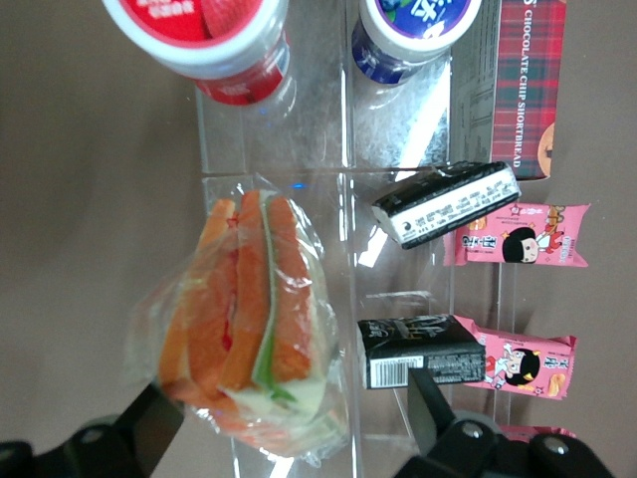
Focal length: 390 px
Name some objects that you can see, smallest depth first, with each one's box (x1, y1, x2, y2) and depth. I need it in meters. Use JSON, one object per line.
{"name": "wrapped sandwich", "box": [136, 190, 346, 457], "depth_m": 0.114}
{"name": "blue lidded jar", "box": [352, 0, 482, 85], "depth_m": 0.173}
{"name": "black small box", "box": [371, 161, 521, 249], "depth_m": 0.214}
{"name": "black small box", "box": [358, 315, 485, 388], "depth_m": 0.233}
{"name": "red plaid shortbread box", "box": [450, 0, 566, 179], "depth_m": 0.235}
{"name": "pink snack packet", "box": [445, 203, 589, 267], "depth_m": 0.299}
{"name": "pink snack packet", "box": [454, 316, 577, 399], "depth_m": 0.317}
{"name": "clear plastic tray", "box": [197, 0, 516, 478], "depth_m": 0.328}

